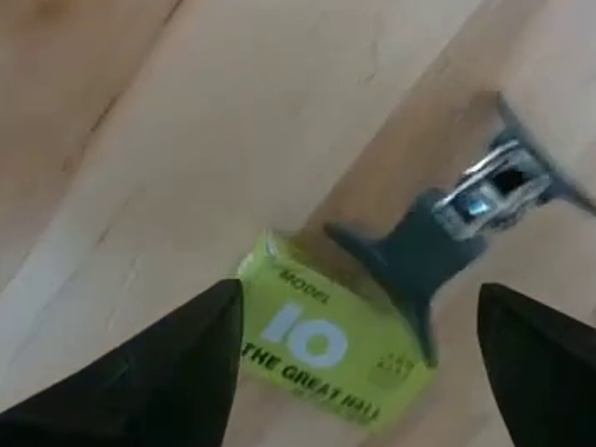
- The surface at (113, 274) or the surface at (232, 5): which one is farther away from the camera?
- The surface at (113, 274) is further.
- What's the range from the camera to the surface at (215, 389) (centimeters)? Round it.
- Its depth is about 9 cm.
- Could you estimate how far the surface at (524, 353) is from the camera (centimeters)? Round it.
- 9 cm or so.
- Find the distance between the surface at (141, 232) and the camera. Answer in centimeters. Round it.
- It's about 15 cm away.
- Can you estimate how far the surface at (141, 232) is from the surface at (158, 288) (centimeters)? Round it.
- The distance is about 2 cm.
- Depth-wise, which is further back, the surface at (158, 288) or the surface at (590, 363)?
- That would be the surface at (158, 288).
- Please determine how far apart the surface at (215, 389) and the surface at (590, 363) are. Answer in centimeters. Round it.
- About 6 cm.
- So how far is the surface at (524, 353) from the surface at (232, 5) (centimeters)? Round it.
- About 10 cm apart.
